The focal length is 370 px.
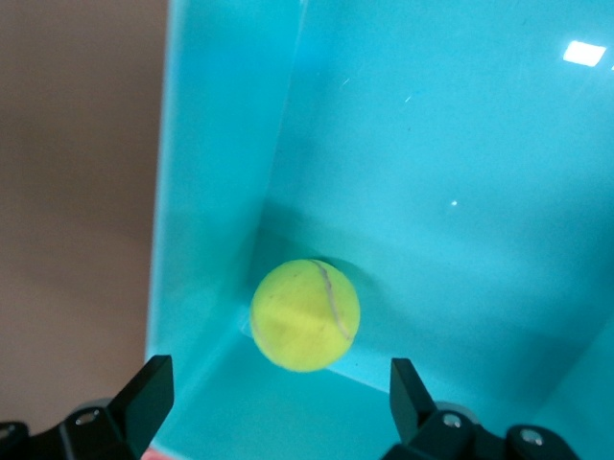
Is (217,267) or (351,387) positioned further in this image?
(351,387)

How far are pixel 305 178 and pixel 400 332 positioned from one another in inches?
4.63

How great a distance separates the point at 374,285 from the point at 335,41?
142mm

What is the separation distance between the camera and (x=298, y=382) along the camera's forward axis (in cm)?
25.4

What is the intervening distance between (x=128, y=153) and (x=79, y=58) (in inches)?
2.46

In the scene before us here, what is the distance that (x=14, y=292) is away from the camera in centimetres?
33.0

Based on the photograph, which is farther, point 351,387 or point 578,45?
point 351,387

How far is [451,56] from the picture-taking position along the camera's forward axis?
0.584 ft

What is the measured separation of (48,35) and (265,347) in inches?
9.16

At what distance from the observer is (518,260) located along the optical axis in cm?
20.6

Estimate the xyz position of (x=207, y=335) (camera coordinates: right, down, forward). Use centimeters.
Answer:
(-6.5, 6.6, 23.5)

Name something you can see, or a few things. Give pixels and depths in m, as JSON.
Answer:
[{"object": "tennis ball", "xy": [304, 313], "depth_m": 0.208}]

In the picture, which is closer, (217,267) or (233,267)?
(217,267)

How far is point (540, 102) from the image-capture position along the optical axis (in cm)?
17.6

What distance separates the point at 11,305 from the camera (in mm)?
337

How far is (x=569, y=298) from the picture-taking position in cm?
20.7

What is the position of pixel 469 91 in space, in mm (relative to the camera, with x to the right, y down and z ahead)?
(79, -69, 182)

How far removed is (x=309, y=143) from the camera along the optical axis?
21.1 cm
